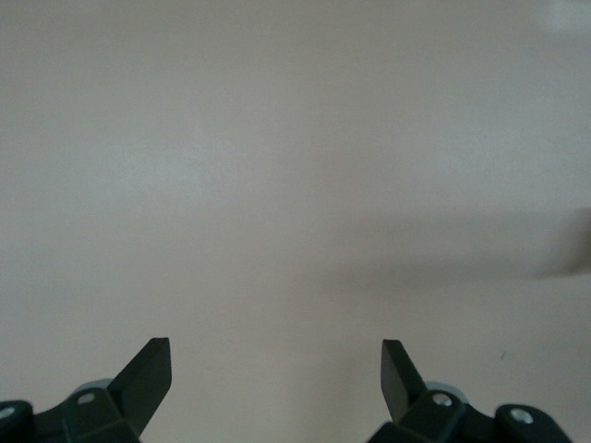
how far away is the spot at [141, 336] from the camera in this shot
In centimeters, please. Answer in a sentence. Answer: The spot at [141, 336] is at a depth of 65 centimeters.
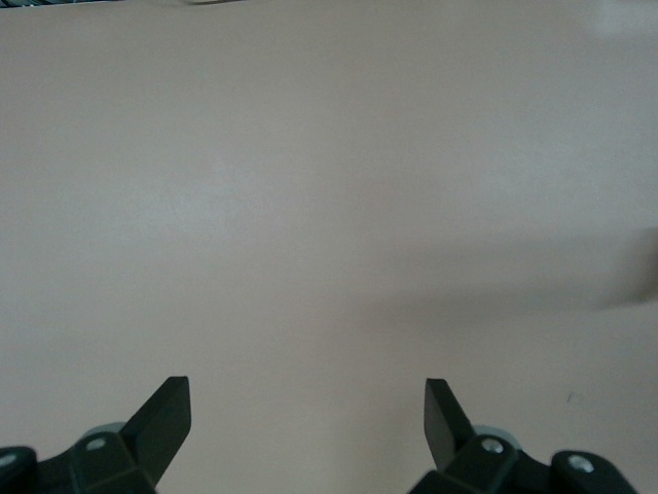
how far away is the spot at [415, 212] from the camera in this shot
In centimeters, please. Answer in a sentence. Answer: The spot at [415, 212] is at a depth of 63 centimeters.
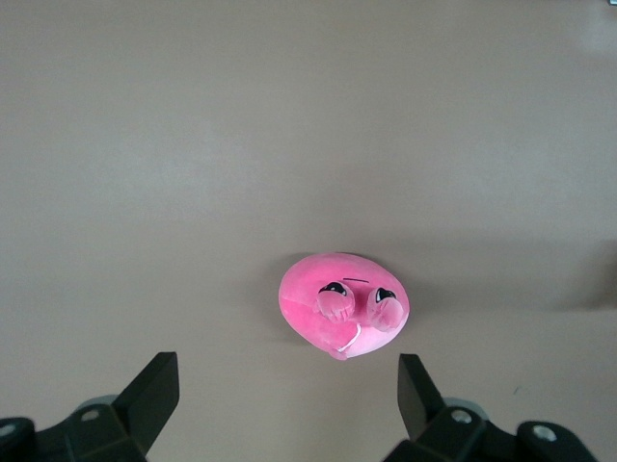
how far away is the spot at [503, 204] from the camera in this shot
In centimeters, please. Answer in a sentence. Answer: The spot at [503, 204] is at a depth of 62 centimeters.
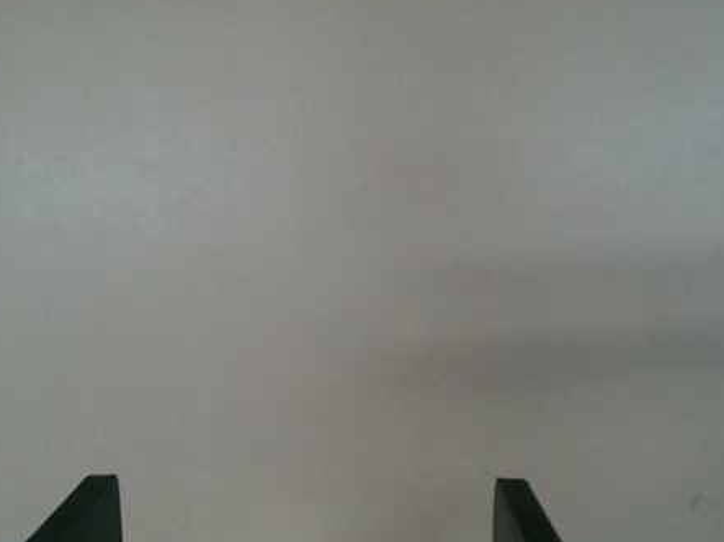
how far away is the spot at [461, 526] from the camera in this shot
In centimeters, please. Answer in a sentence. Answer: The spot at [461, 526] is at a depth of 66 centimeters.
